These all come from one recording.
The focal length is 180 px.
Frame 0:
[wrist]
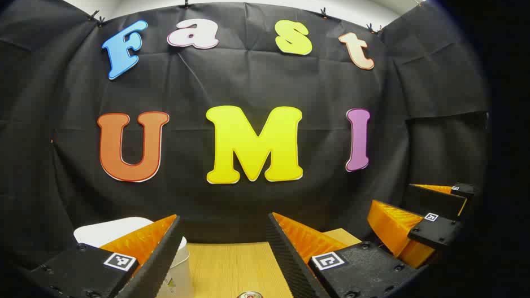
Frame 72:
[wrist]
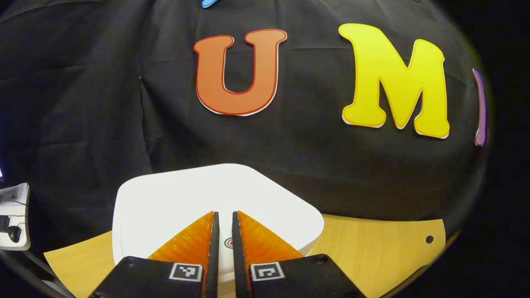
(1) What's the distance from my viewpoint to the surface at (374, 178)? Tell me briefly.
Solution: That's 45.2 cm.
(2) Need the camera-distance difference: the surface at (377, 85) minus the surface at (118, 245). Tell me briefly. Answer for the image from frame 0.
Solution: Roughly 72.0 cm farther from the camera.
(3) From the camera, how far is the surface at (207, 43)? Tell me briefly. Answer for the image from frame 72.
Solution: 49.4 cm, roughly.
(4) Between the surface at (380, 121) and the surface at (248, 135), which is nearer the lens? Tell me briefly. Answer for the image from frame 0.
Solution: Going with the surface at (248, 135).
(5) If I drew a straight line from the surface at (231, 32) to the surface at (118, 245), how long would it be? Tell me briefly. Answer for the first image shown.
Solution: Roughly 88.0 cm in a straight line.
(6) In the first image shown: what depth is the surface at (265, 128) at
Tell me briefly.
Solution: I'd estimate 66.4 cm.
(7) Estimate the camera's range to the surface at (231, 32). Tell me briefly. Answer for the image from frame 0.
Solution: It's about 64.4 cm away.
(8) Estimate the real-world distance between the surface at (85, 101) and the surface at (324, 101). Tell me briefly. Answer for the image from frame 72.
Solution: ~83.4 cm
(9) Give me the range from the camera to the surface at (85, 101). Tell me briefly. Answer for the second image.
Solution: 40.3 cm or so.
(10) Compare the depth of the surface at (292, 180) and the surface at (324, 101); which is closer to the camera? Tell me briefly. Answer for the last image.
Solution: The surface at (324, 101) is closer to the camera.
